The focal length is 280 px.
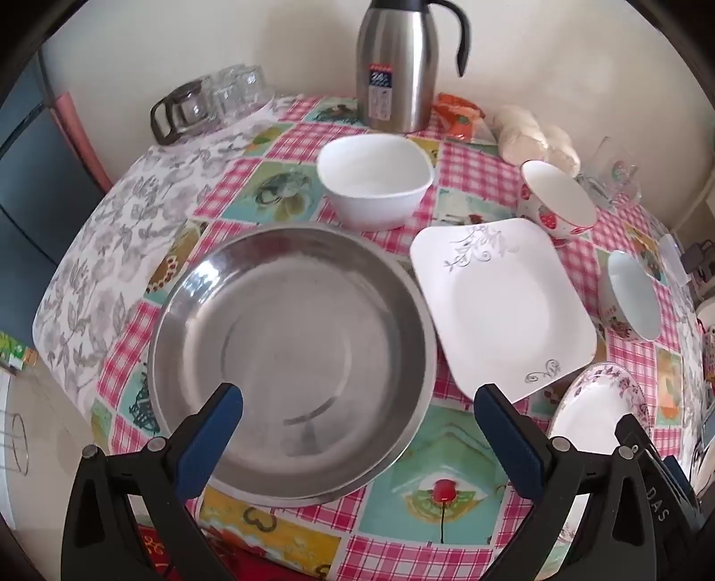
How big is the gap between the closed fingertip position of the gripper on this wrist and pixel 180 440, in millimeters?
86

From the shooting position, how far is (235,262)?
245mm

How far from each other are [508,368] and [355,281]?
0.156 meters

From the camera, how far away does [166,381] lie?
7.31 inches

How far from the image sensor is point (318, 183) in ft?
1.030

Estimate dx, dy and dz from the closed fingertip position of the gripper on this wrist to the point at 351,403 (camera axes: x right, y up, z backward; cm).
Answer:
(-0.4, -4.0, -7.4)

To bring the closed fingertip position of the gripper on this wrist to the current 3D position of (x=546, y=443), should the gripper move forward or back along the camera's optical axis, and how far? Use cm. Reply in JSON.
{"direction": "back", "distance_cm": 7.1}

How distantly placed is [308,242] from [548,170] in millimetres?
320

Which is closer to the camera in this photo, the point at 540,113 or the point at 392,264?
the point at 392,264

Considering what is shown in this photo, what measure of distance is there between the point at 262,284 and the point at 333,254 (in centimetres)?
7.3

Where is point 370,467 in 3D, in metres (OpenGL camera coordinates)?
(0.009, -0.104, -0.157)

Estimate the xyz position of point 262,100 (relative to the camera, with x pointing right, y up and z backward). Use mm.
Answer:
(-192, 425, -423)

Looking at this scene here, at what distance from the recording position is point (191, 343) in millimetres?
221

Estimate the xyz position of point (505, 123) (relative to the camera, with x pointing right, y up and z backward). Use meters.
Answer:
(0.236, 0.292, -0.316)

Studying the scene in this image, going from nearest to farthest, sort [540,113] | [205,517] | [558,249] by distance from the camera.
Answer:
[205,517]
[558,249]
[540,113]

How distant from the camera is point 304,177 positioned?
0.320 m

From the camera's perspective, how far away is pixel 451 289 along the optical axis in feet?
0.785

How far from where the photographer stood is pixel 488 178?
0.320 metres

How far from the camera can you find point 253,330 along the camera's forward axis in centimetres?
23.1

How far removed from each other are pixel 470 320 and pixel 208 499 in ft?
0.900

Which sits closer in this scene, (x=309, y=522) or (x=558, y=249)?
(x=309, y=522)

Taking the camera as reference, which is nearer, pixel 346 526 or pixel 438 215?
pixel 346 526

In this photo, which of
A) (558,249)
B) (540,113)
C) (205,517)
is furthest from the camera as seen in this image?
(540,113)

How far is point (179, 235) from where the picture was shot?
286 mm

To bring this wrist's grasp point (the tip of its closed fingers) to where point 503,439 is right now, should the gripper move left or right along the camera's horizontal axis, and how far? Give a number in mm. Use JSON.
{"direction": "right", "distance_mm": 50}

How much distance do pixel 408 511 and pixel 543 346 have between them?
0.614 ft

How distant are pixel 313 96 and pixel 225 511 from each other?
66.8cm
